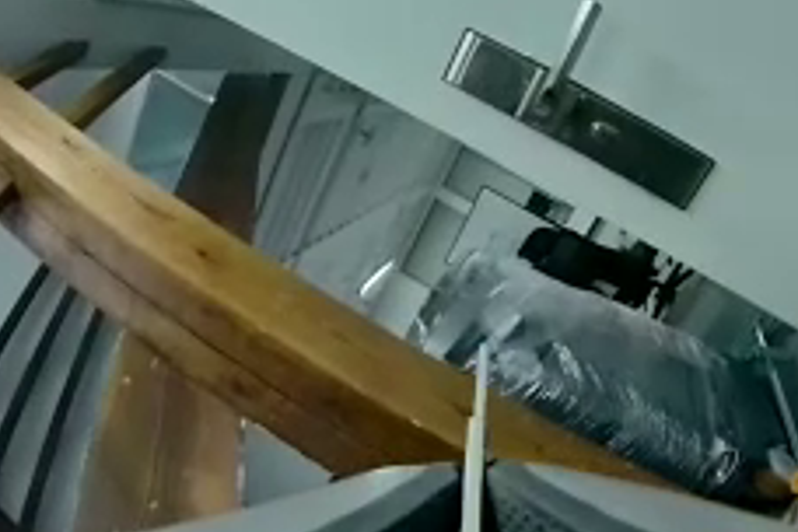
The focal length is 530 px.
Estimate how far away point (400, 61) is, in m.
0.660
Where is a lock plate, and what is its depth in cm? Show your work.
Location: (579, 120)
Edge pixels: (459, 45), (706, 178)
Apparent size = sqrt((706 - 459)^2 + (178 - 45)^2) = 281 px
Real size ≈ 34.3 cm
Depth = focal length * real size / apparent size = 530 * 34.3 / 281 = 64.7 cm
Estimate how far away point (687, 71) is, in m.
0.582
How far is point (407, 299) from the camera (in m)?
5.135
